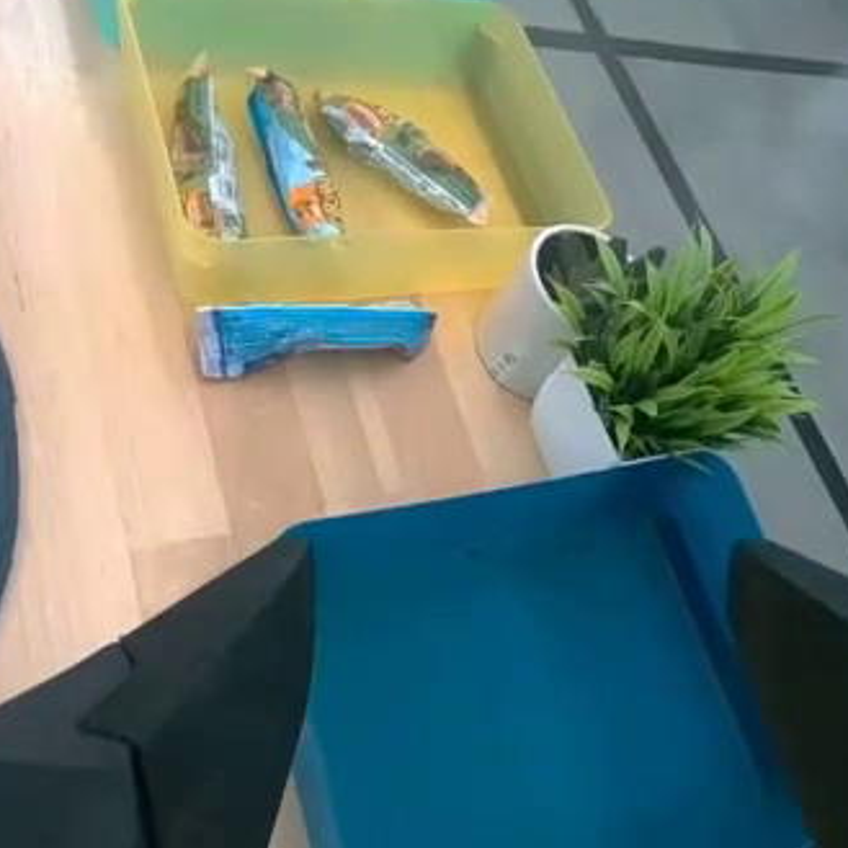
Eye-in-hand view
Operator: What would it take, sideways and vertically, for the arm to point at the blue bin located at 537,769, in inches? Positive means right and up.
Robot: [1.6, -9.1]
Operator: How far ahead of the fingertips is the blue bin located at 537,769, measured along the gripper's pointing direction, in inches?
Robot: 8.7
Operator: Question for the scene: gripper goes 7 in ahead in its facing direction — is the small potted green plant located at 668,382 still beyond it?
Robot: Yes.
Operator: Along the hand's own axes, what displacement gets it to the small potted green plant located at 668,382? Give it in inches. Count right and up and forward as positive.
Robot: [4.0, -2.2, 11.0]
